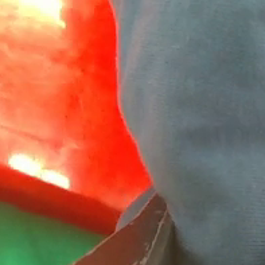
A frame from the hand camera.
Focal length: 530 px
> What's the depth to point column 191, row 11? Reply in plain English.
Measured from the camera, point column 191, row 11 is 4.1in away.
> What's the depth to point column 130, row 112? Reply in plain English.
Measured from the camera, point column 130, row 112 is 4.5in away.
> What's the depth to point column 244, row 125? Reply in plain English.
Measured from the camera, point column 244, row 125 is 3.9in away.
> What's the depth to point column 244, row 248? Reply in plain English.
Measured from the camera, point column 244, row 248 is 3.9in away.
